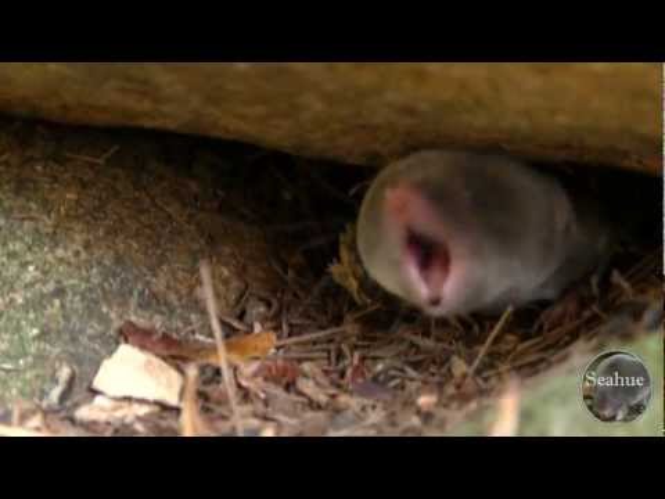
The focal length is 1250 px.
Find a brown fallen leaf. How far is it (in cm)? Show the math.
Location: (198, 347)
Edges: (121, 336), (272, 349)
Apparent span = sqrt((272 - 121)^2 + (349 - 336)^2) = 152 px
Real span: about 2.8 cm
Depth = focal length * real span / apparent span = 1250 * 2.8 / 152 = 23.0 cm
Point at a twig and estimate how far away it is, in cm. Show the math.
Location: (219, 343)
Edges: (202, 261), (240, 435)
Apparent span = sqrt((240 - 202)^2 + (435 - 261)^2) = 178 px
Real span: about 2.9 cm
Depth = focal length * real span / apparent span = 1250 * 2.9 / 178 = 20.4 cm
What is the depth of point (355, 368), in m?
0.235
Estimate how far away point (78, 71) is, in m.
0.215
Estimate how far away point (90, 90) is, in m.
0.223
